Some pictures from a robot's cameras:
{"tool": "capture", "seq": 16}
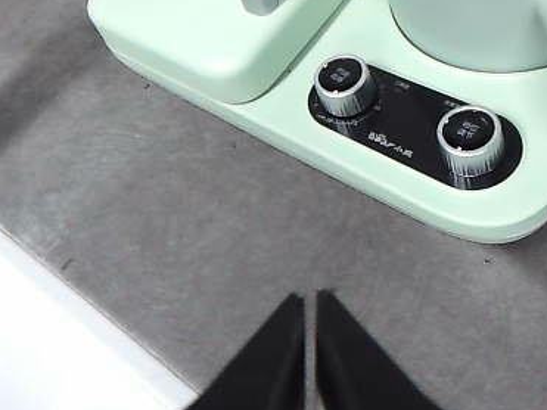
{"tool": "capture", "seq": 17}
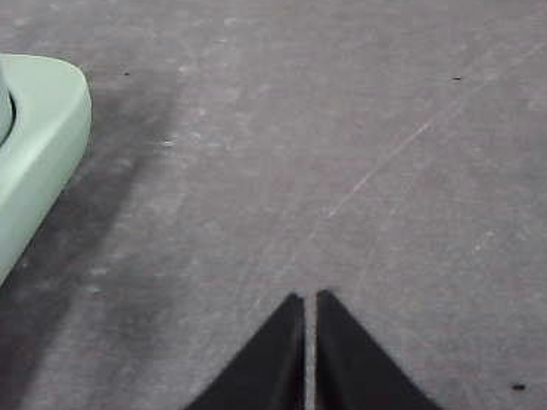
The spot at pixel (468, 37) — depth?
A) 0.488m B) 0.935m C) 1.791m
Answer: A)
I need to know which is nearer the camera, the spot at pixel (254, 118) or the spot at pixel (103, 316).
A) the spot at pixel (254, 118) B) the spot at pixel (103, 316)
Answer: B)
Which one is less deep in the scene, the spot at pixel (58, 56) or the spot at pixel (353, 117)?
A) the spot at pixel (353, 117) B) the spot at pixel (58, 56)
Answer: A)
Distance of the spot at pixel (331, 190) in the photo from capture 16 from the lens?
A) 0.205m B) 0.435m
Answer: B)
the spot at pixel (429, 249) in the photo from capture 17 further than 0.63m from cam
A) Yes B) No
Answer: B)
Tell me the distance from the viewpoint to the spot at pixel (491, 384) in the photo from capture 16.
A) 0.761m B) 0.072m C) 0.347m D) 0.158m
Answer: C)
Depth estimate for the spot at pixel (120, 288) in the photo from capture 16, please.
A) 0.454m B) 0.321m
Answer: A)
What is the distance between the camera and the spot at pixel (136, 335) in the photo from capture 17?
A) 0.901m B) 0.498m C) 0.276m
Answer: C)
